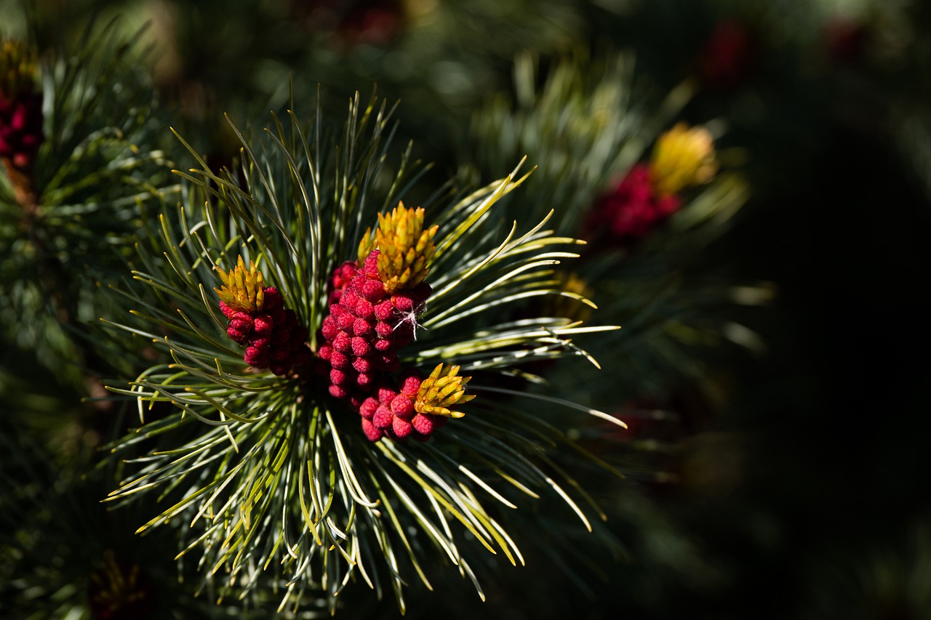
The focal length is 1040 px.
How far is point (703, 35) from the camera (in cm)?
38.0
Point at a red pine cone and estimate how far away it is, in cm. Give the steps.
Location: (632, 208)
Edges: (591, 232), (674, 195)
Apparent size = sqrt((674 - 591)**2 + (232 - 195)**2) = 91 px
Physical size ~ 2.4 cm
Distance from the camera = focal length * physical size / apparent size = 1040 * 2.4 / 91 = 27.4 cm
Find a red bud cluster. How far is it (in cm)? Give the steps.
Location: (368, 335)
Edges: (366, 434), (372, 251)
Apparent size = sqrt((372 - 366)**2 + (434 - 251)**2) = 183 px
Physical size ~ 3.4 cm
Distance from the camera = focal length * physical size / apparent size = 1040 * 3.4 / 183 = 19.3 cm
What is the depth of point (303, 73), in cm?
34.2
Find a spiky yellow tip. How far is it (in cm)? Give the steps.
Location: (403, 248)
Edges: (401, 288), (403, 203)
Apparent size = sqrt((403 - 401)**2 + (288 - 203)**2) = 85 px
Physical size ~ 1.5 cm
Distance from the camera = focal length * physical size / apparent size = 1040 * 1.5 / 85 = 18.4 cm
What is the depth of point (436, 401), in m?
0.190
